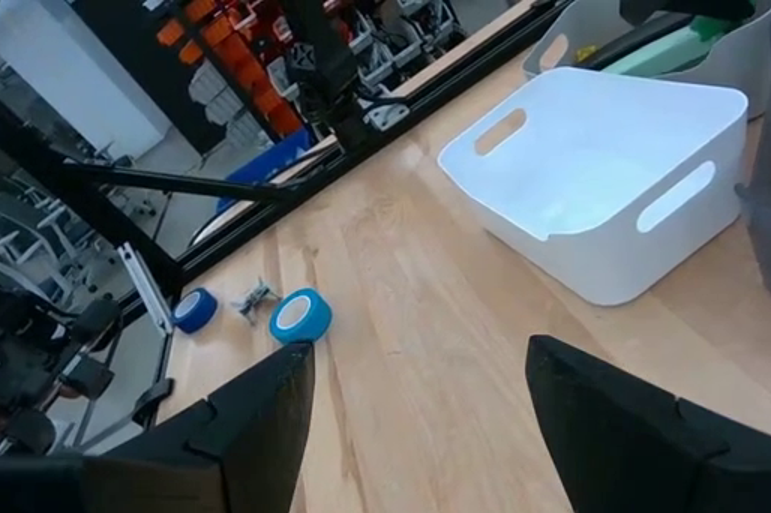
**The gripper tips — how far from the white bin at 599,188?**
Approx. 35.8 cm

**Still short of the blue tape roll at 302,315 after the jaws advance 14 cm straight ahead? (Y/N)**
Y

**what's the side-to-side gap from the fingers to the blue tape roll at 302,315**
8.0 cm to the left

